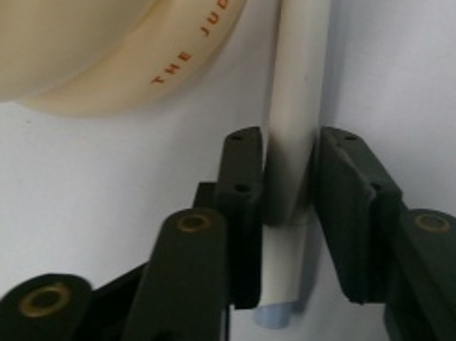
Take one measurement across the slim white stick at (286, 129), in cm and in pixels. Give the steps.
Physical size ≈ 1.2 cm
Opposite edges: (266, 127), (316, 132)
Size in the image = √((316 - 266)² + (132 - 127)²) = 50 px
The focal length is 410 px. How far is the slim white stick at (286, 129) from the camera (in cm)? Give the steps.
Distance from the camera = focal length · physical size / size in the image = 410 · 1.2 / 50 = 9.8 cm
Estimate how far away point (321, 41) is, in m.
0.10
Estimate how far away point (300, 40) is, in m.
0.10
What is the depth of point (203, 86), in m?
0.12
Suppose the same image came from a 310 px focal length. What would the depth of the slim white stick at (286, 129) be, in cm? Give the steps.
Distance from the camera = focal length · physical size / size in the image = 310 · 1.2 / 50 = 7.4 cm
